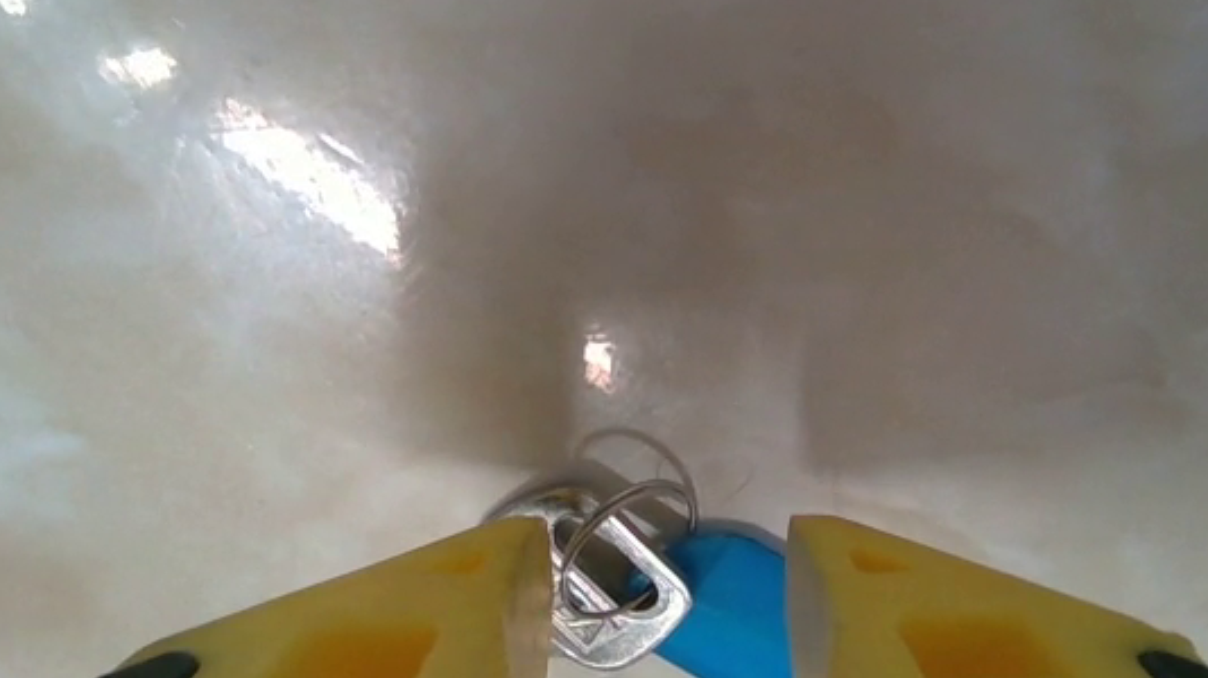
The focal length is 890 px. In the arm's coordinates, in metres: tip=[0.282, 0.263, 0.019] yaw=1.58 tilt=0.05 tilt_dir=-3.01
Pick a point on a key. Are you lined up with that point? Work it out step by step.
Key: at (722, 606)
Where the gripper would land: (671, 485)
Error right in the picture ~ 0.006 m
Error up in the picture ~ -0.015 m
Picture right, in the arm's axes = (cos(yaw), sin(yaw)) = (cos(1.58), sin(1.58)) = (-0.009, 1.000)
Picture up, in the arm's axes = (-sin(yaw), cos(yaw)) = (-1.000, -0.009)
Move = error right * picture right + error up * picture up = 0.006 * (-0.009, 1.000) + (-0.015) * (-1.000, -0.009) = (0.015, 0.006) m
New position = tip + move = (0.282, 0.263) + (0.015, 0.006) = (0.297, 0.269) m
Length of the move = sqrt(0.015**2 + 0.006**2) = 0.016 m
Lined up (within 0.02 m)? 0.016 < 0.02, so yes
